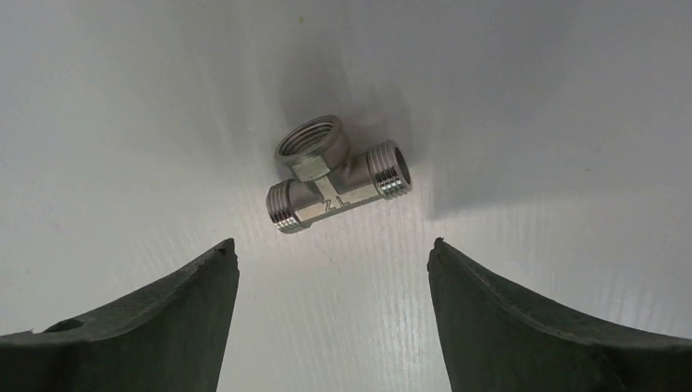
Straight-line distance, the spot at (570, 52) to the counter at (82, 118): 7.1 inches.
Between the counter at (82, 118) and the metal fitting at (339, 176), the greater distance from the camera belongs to the counter.
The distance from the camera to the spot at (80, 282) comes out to 8.2 inches.
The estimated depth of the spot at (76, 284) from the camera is 8.2 inches.
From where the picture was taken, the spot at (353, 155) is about 5.9 inches away.
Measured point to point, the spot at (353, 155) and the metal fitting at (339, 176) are 0.6 inches apart.
